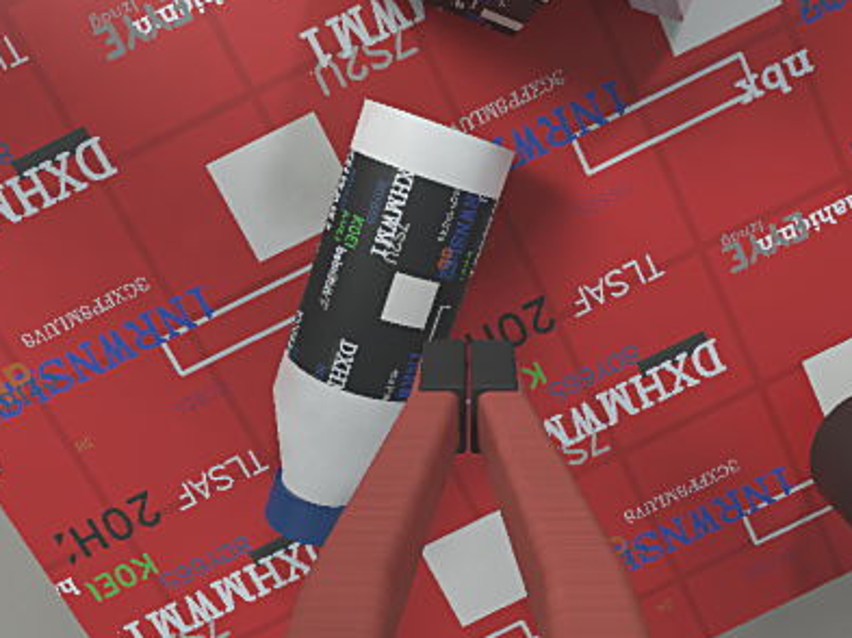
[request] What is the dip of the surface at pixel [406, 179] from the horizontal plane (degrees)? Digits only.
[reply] 12
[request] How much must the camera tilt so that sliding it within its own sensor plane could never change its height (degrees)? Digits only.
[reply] 15
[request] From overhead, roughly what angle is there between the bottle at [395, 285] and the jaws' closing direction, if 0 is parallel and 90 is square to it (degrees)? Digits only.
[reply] 71
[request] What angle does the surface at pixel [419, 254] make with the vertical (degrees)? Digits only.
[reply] 77
